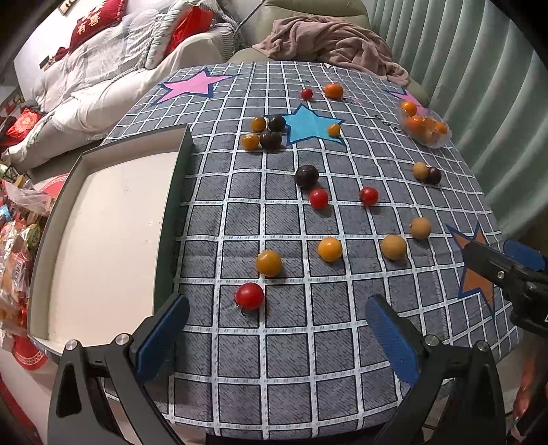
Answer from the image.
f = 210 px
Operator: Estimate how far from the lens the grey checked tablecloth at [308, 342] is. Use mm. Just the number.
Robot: 154
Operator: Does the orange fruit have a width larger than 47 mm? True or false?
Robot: False.
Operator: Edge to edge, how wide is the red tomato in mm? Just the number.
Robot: 23
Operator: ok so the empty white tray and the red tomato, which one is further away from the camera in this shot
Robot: empty white tray
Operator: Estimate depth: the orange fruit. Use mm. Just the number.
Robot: 169
